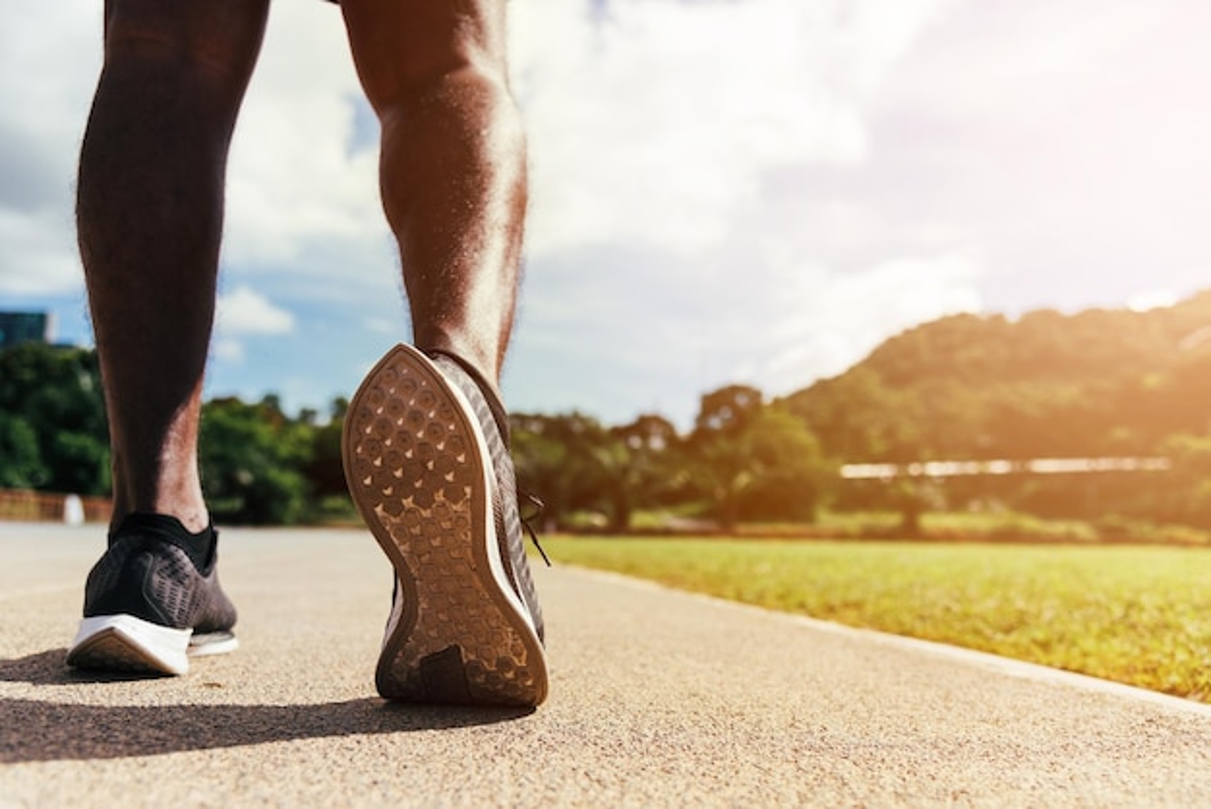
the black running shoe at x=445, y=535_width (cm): 9.3
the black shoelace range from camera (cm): 113.5
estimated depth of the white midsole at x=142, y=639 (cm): 107.5
